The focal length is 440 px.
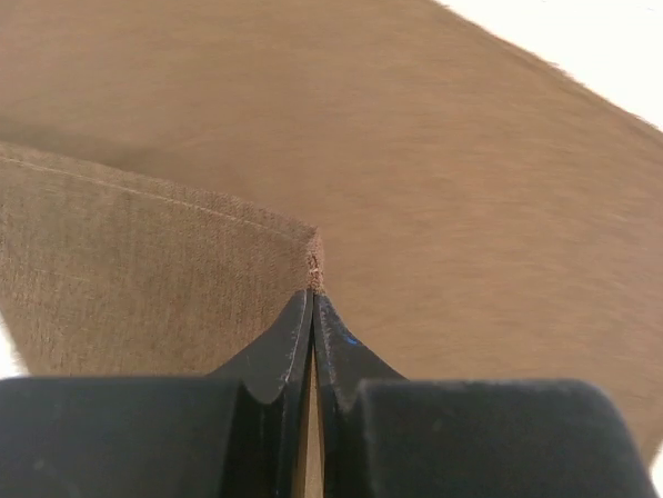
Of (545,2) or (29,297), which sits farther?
(545,2)

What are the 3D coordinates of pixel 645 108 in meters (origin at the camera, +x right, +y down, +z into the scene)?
(0.202, -0.090, 0.284)

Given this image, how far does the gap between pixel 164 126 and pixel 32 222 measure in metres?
0.09

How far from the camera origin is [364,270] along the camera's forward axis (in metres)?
0.26

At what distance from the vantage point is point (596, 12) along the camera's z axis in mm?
283

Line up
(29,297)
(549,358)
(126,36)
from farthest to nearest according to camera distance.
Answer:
(549,358), (126,36), (29,297)

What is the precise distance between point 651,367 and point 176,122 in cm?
32.8

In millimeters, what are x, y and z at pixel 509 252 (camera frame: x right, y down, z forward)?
(109, 2, 269)

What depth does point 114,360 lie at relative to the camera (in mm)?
221

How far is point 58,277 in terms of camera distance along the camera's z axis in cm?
22.6

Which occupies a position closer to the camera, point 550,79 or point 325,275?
point 325,275

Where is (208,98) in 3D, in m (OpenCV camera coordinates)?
(-0.072, -0.088, 0.252)

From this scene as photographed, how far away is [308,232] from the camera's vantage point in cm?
24.8

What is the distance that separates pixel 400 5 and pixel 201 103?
13.6cm

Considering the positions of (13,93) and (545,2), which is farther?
(545,2)

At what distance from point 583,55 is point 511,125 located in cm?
6.8

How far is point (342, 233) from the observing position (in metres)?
0.26

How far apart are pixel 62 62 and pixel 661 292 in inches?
15.34

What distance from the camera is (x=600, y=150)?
27.9 centimetres

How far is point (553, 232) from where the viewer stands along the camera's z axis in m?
0.27

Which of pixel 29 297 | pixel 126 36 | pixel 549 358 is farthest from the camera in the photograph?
pixel 549 358

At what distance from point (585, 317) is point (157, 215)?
264mm

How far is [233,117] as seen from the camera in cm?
25.3
